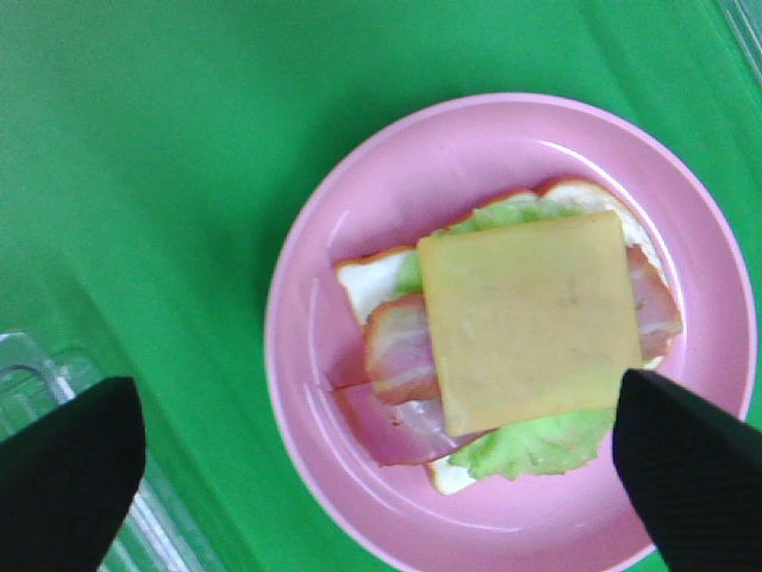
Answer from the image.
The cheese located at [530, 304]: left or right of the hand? The answer is right.
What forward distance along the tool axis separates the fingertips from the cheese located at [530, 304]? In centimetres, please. It's 12.1 centimetres.
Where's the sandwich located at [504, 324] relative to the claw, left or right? Easy: right.
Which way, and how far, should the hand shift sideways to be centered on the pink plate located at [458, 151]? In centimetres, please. Close to 3.7 centimetres right.
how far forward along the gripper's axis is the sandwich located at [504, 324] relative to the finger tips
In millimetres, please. The sandwich located at [504, 324] is 118 millimetres ahead.
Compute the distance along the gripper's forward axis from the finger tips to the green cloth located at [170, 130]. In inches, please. 6.2 inches or so.
